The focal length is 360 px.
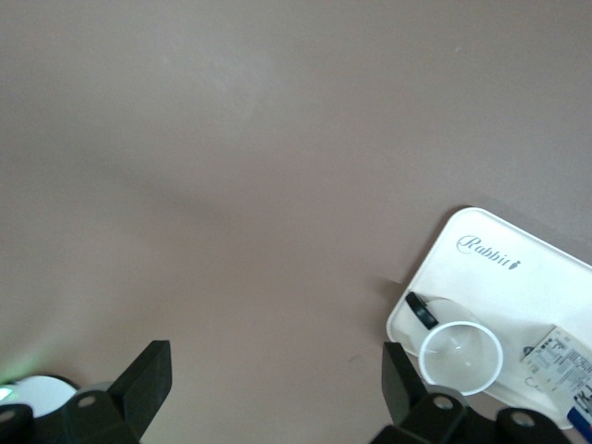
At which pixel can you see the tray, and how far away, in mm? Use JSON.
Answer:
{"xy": [499, 278], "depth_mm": 483}

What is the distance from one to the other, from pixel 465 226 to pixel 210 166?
355mm

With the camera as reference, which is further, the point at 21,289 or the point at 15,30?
the point at 21,289

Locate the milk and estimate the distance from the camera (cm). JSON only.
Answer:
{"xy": [564, 362], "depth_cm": 44.0}

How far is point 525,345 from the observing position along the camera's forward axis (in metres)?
0.495

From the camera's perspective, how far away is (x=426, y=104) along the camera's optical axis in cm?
46.0

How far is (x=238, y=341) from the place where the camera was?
53.7 cm

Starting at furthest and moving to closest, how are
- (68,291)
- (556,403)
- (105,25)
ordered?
(68,291)
(105,25)
(556,403)

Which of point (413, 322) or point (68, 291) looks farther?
point (68, 291)

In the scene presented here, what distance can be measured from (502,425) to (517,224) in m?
0.448

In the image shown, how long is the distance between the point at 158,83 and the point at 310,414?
1.738 feet

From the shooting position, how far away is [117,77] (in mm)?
491

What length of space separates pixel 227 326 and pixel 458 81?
46.1 centimetres

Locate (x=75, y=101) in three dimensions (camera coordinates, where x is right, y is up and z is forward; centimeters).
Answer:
(-31.6, 17.6, 50.1)

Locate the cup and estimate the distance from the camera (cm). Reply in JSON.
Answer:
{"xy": [460, 355], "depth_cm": 48.5}

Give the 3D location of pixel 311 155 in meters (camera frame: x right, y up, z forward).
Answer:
(0.017, 0.094, 0.483)

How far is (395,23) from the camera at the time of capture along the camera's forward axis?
1.469 ft

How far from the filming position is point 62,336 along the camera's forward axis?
1.848 ft

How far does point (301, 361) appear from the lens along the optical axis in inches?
20.96

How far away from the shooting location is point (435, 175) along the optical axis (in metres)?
0.472
